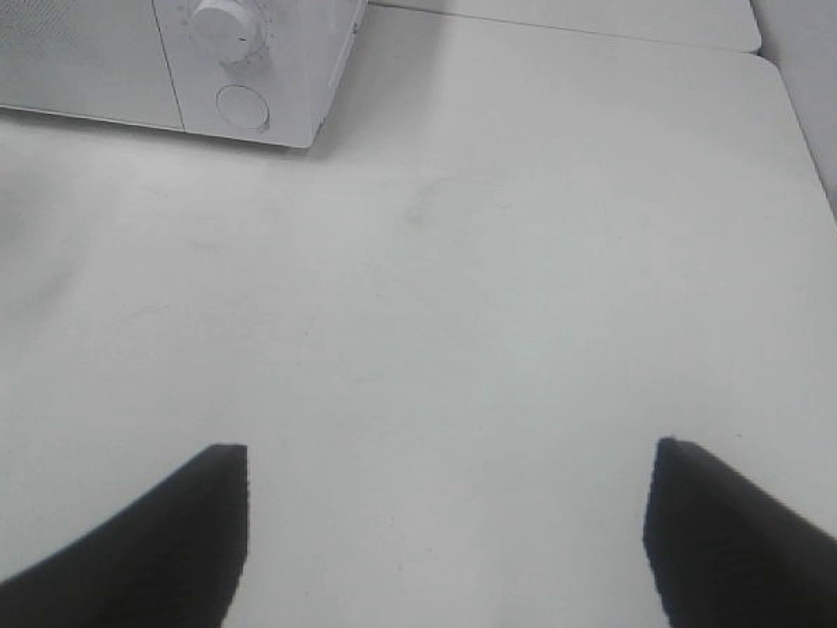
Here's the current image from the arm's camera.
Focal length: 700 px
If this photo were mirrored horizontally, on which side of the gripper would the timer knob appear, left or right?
Right.

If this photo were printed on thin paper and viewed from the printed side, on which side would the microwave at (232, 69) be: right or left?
Left.

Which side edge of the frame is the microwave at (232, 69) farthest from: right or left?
Right.

